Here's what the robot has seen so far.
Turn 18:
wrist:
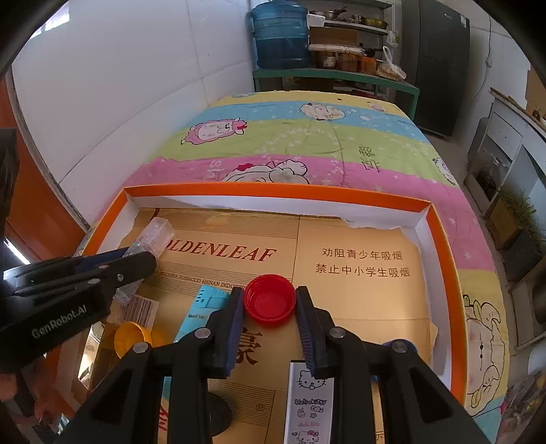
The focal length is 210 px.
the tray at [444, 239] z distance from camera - 5 in
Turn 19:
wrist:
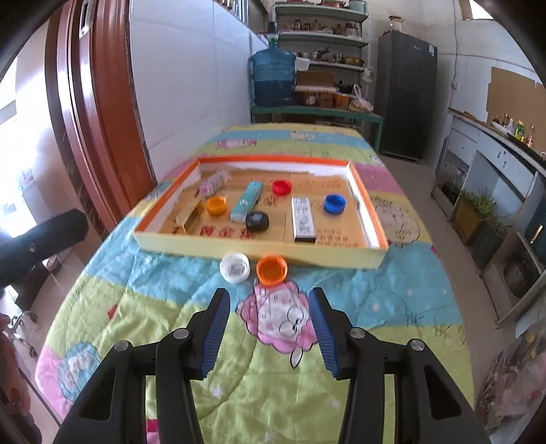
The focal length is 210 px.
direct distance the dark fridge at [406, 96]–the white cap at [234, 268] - 94 in
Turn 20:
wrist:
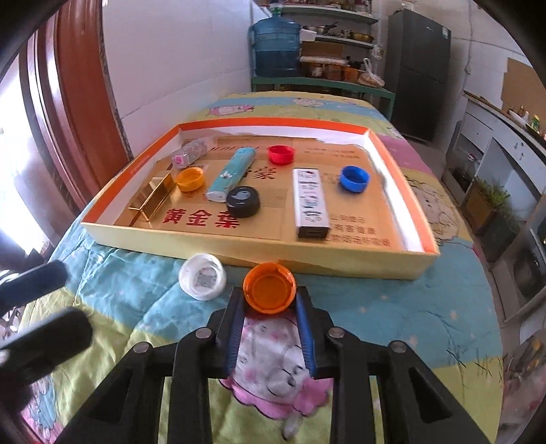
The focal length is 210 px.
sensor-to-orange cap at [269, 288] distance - 5 in
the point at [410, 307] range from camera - 5 in
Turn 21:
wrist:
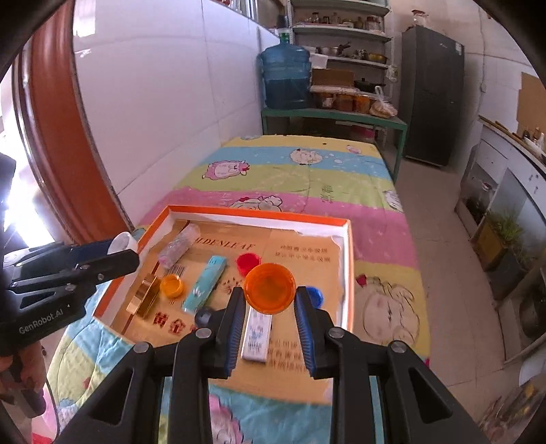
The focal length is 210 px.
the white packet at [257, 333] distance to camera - 8 in
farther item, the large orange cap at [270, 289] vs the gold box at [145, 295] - the gold box
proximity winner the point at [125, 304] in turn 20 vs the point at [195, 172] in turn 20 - the point at [125, 304] in turn 20
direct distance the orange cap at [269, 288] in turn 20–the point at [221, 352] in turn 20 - 2 in
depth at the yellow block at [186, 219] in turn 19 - 10 in
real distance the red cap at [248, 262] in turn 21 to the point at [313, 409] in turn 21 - 7 in
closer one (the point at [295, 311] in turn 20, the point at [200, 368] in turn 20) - the point at [200, 368] in turn 20
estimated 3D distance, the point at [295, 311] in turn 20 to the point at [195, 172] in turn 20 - 7 in
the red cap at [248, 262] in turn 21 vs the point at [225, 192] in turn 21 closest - the red cap at [248, 262] in turn 21
